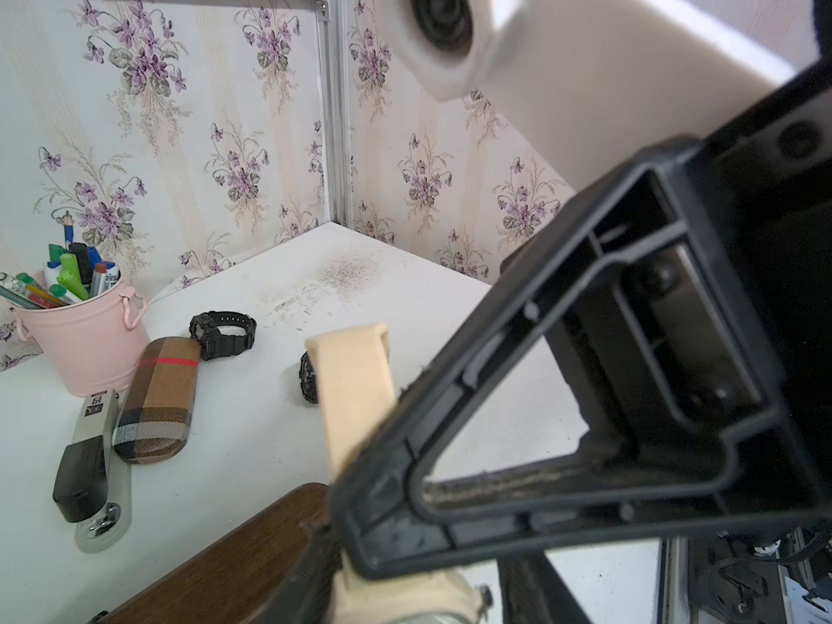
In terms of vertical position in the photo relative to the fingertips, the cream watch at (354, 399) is further up.
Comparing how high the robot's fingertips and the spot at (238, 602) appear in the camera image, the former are higher.
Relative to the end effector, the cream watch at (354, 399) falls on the left.
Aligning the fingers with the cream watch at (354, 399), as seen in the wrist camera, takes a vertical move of 4.5 centimeters up.
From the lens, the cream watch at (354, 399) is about 7.0 centimeters away.
